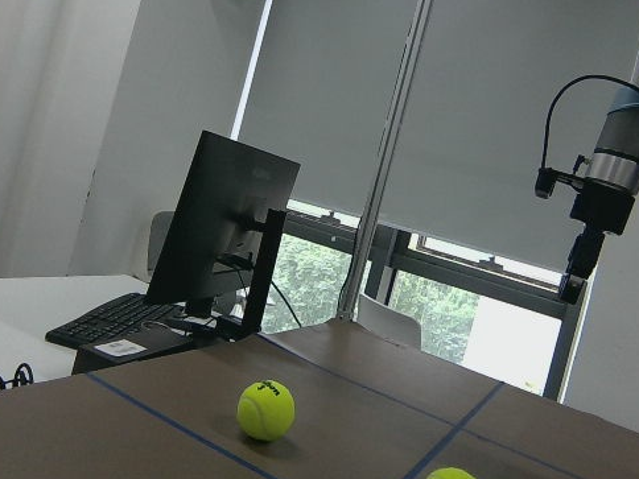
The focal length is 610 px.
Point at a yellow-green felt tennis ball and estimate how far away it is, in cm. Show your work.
Location: (264, 405)
Edges: (236, 411), (293, 411)
Size in the image = 293 - 236 = 57 px
Actual size ~ 6.7 cm
Depth = focal length * actual size / size in the image = 610 * 6.7 / 57 = 71.7 cm
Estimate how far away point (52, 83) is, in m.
2.437
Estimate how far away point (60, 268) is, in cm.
234.1
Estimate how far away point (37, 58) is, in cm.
243.4
